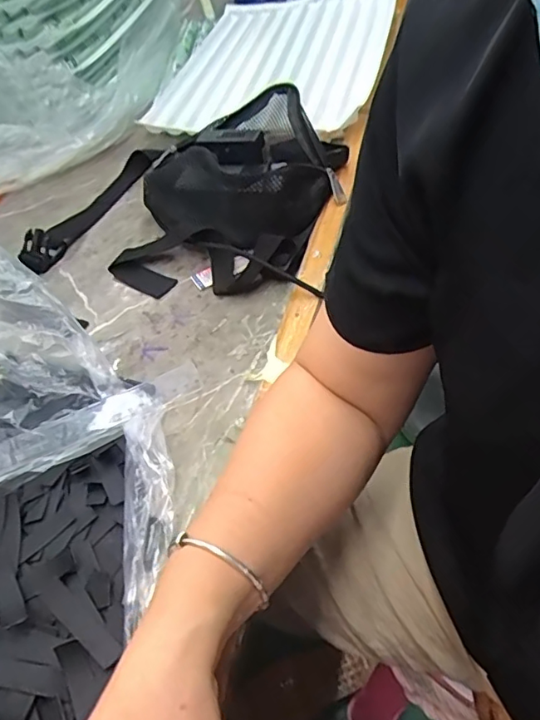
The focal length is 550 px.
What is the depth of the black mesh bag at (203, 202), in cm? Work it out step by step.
Endpoints: (26, 232), (313, 228)
Actual size ~ 33.4 cm
Size in the image = sqrt((313 - 26)**2 + (232 - 228)**2) = 287 px
Depth = focal length * actual size / size in the image = 550 * 33.4 / 287 = 64.0 cm
